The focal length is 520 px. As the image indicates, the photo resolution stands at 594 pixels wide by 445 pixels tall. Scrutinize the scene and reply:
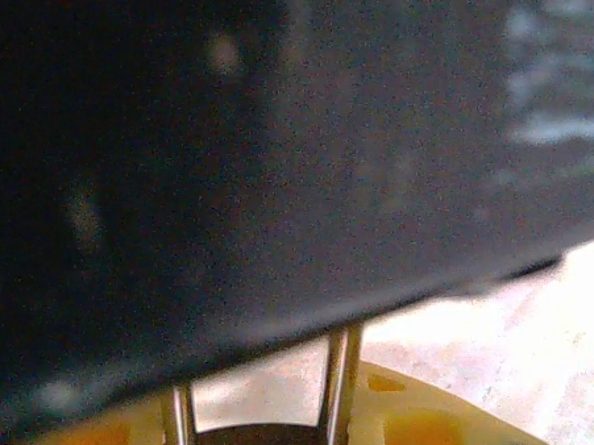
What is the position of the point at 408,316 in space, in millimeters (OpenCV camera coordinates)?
(36, 30, 173)

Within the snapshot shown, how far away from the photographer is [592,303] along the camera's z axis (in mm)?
268

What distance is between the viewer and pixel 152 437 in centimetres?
6.9

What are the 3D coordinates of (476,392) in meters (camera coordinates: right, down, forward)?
(0.071, 0.068, 0.218)

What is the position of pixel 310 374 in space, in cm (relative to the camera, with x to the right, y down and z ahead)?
(0.3, 4.3, 15.1)

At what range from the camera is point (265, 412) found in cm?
14.4

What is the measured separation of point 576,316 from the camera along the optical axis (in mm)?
260

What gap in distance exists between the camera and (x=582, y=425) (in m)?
0.31

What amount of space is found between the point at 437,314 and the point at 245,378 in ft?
0.26

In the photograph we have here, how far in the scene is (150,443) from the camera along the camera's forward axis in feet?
0.22

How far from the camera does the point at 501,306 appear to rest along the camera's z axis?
0.690 feet

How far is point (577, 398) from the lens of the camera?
0.29 m

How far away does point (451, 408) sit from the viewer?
0.08 metres
